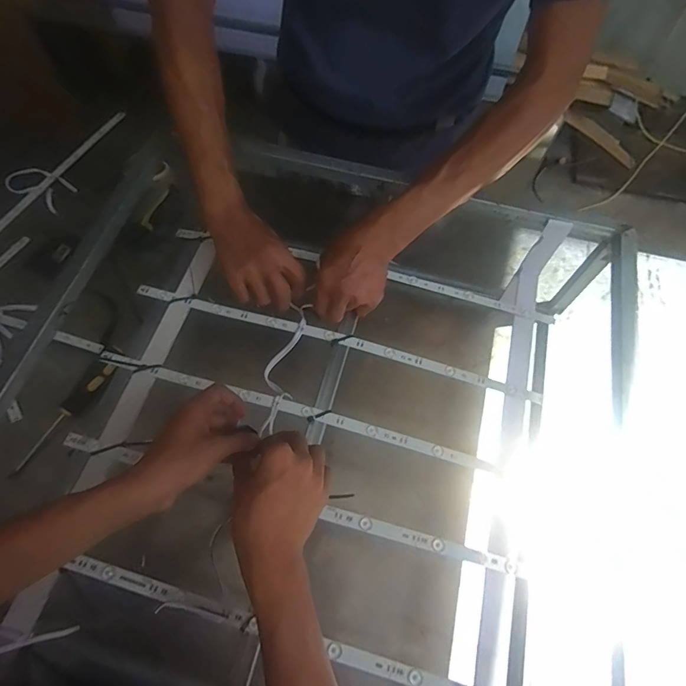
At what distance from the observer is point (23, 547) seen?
1.093ft

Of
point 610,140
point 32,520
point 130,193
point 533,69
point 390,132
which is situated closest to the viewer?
point 32,520

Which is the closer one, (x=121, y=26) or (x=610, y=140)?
(x=121, y=26)

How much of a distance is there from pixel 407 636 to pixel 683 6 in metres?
2.025

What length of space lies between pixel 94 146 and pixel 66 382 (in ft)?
1.559

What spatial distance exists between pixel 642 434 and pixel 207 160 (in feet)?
2.900

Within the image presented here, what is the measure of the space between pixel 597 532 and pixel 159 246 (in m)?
0.916

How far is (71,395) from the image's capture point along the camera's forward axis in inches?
23.89

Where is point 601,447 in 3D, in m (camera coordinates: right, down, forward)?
(0.512, 0.207, 0.885)

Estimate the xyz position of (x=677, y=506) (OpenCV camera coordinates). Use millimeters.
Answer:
(568, 277, 758)

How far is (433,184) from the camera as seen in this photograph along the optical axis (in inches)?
19.83

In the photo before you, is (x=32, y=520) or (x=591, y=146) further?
(x=591, y=146)

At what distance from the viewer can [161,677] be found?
1.703 feet

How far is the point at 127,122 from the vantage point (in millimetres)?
864

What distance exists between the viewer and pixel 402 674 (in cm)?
40.8

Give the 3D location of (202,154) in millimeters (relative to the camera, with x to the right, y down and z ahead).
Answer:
(-166, -223, 529)

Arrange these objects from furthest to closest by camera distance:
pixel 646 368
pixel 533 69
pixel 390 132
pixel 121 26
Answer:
pixel 121 26 > pixel 646 368 > pixel 390 132 > pixel 533 69

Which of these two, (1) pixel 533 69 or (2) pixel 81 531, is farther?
(1) pixel 533 69

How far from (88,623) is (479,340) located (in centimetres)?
63.3

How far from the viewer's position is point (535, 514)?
35.22 inches

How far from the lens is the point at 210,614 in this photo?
0.417 meters

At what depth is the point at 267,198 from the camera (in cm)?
83.0

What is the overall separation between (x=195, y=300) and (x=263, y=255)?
124 millimetres
